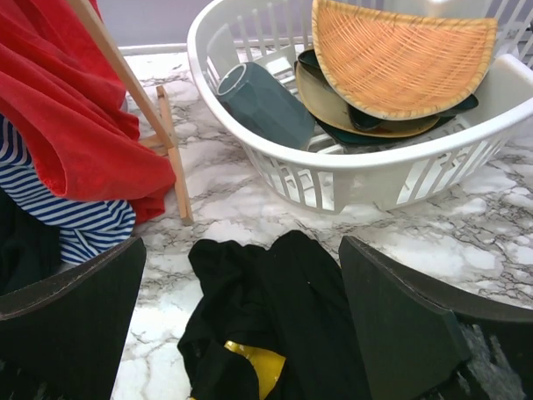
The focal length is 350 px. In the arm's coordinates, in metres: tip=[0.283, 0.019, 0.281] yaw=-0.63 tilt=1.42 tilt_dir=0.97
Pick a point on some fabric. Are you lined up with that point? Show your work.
Fabric: at (39, 69)
Spot straight below the gripper: (292, 327)
Error right in the picture ≈ -0.197 m
Error up in the picture ≈ 0.204 m
Picture right, in the arm's axes = (cos(yaw), sin(yaw)) = (cos(-0.63), sin(-0.63)) = (0.808, -0.589)
Picture up, in the arm's axes = (-sin(yaw), cos(yaw)) = (0.589, 0.808)
Move = error right × picture right + error up × picture up = -0.197 × (0.808, -0.589) + 0.204 × (0.589, 0.808) = (-0.039, 0.281) m
Target = tip + move = (0.283, 0.019) + (-0.039, 0.281) = (0.244, 0.300) m
Distance to move = √((-0.039)² + 0.281²) = 0.284 m
Lined up (within 0.02 m)? 0.284 ≥ 0.02, so no
